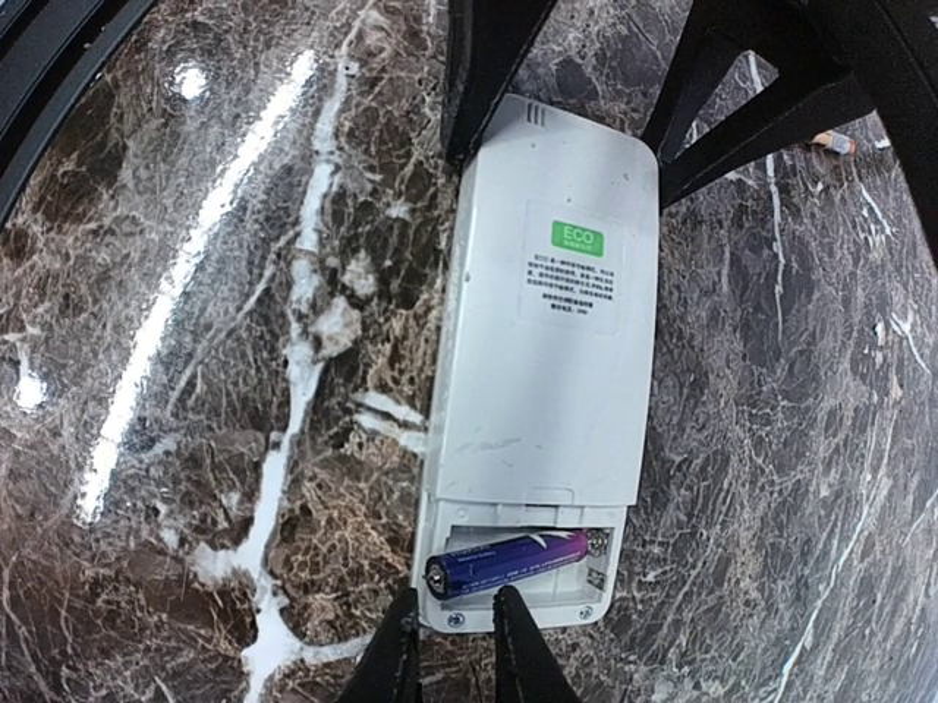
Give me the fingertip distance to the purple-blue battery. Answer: 0.9 cm.
